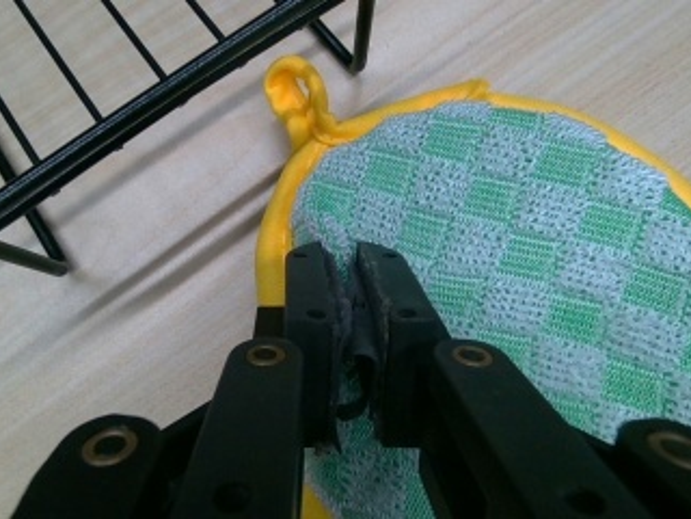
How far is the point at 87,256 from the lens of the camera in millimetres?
132

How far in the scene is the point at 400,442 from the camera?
81 mm

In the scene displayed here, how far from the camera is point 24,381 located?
0.123 m

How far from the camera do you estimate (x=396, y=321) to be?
0.253ft

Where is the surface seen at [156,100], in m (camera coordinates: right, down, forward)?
(-0.040, -0.034, 0.096)

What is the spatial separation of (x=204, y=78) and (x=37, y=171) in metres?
0.040

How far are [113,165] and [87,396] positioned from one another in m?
0.069

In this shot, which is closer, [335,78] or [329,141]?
[329,141]

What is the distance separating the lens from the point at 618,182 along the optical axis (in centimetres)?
10.0

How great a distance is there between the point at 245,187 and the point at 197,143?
2.1cm

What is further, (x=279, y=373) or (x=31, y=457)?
(x=31, y=457)

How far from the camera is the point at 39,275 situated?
13.0cm

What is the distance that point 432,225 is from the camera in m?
0.101

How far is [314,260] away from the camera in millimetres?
94

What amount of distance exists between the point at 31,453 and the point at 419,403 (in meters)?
0.109

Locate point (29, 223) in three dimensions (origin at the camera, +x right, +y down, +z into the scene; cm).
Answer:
(-9.6, -1.1, 13.4)

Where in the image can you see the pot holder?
[543, 236]

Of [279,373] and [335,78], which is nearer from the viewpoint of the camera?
[279,373]
